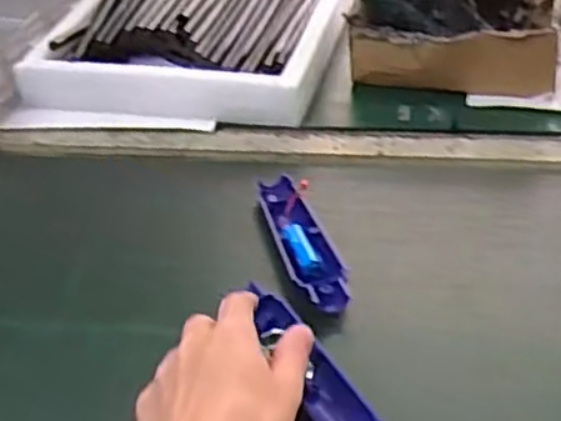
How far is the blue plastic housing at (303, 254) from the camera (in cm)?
61.7
